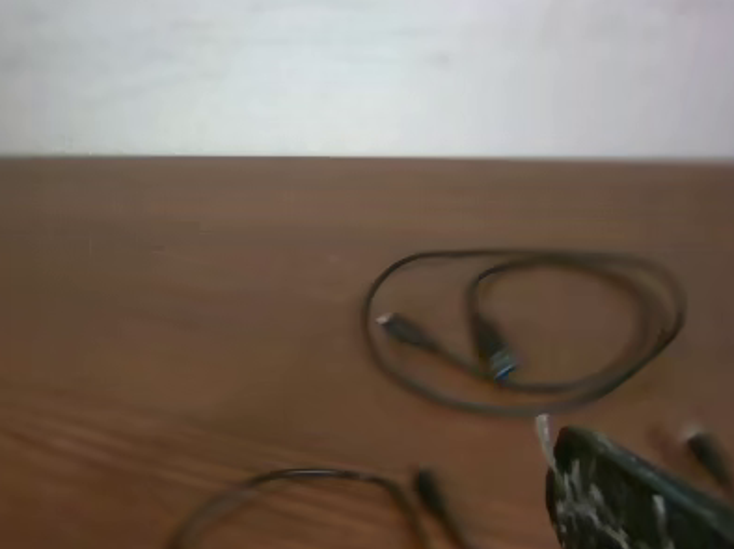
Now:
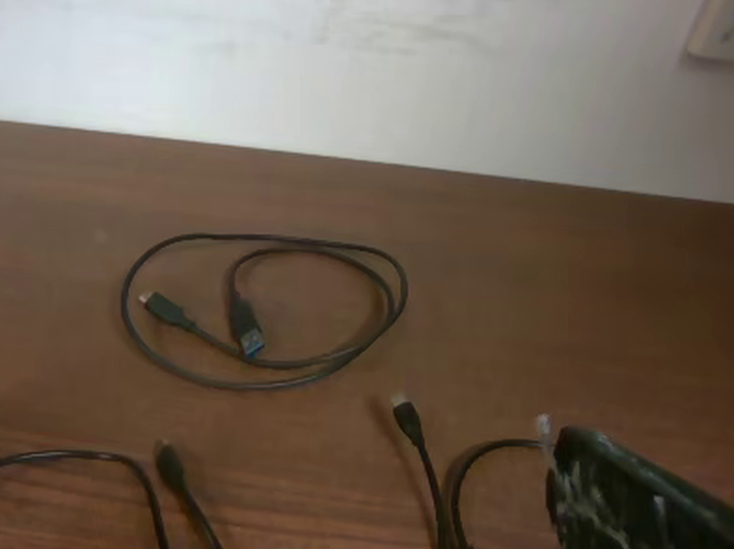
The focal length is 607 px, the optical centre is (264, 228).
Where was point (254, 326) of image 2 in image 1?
[501, 347]
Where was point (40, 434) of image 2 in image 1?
[298, 451]
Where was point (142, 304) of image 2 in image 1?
[381, 325]
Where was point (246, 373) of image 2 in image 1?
[498, 396]
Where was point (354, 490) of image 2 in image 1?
hidden
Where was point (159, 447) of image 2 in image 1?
[416, 470]
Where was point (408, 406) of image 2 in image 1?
[709, 439]
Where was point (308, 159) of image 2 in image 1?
[538, 163]
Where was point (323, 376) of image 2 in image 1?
[588, 402]
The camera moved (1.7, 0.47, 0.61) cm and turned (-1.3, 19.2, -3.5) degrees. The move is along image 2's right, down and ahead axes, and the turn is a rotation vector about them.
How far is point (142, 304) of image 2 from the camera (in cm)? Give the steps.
Same point in image 1: (381, 325)
Lens distortion: small
With the camera's turn undone = (381, 325) rotated by (1.3, -19.2, 3.5) degrees = (170, 311)
Shift in x = 170 - 142 = 28 px
Pixels from centre = 170 - 264 = -94 px
Depth = (focal length · move right - pixels from centre · move ahead) / shift = (607 · 1.7 - (-94) · 0.61) / 28 = (1031.9 - (-57.34)) / 28 = 1089.24 / 28 = 38.9 cm
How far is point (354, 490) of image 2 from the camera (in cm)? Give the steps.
Same point in image 1: hidden, so can't triangulate
Estimated depth ≈ 28.3 cm
